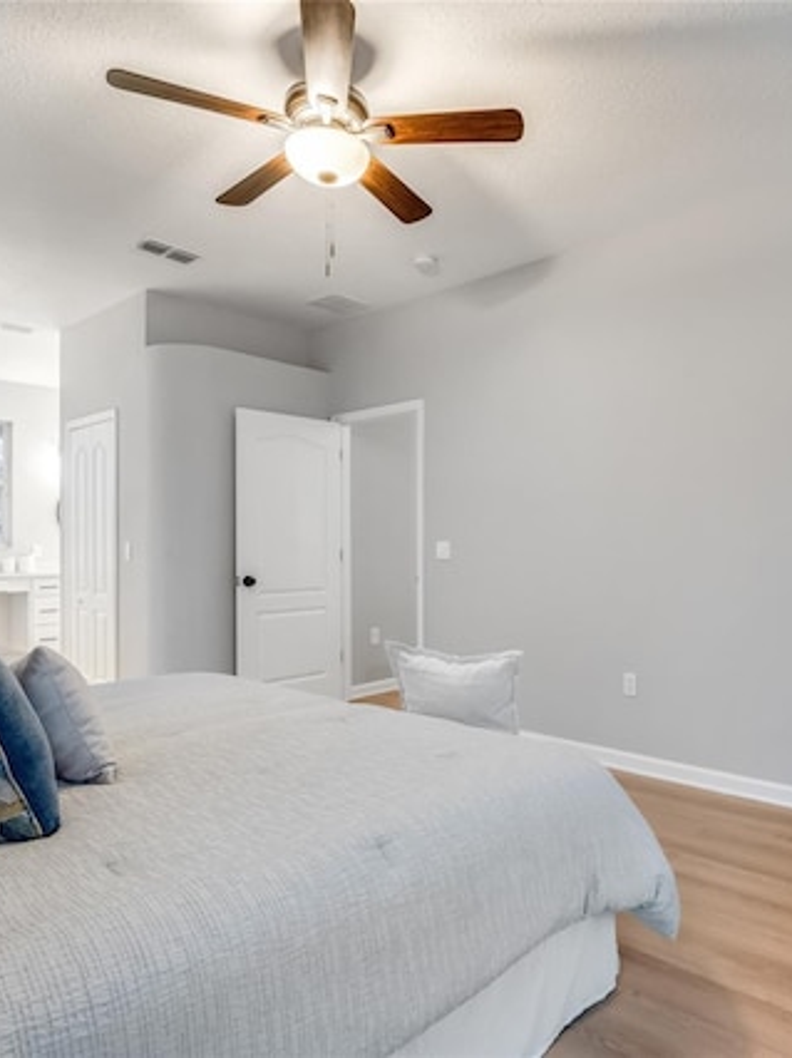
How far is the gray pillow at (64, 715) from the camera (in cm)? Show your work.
Opposite edges: (37, 646), (94, 783)
Physical size ≈ 34.1 cm
Size in the image = sqrt((94 - 37)^2 + (783 - 646)^2) = 148 px
Focal length ≈ 740 px
Distance = focal length * physical size / size in the image = 740 * 34.1 / 148 = 170.5 cm
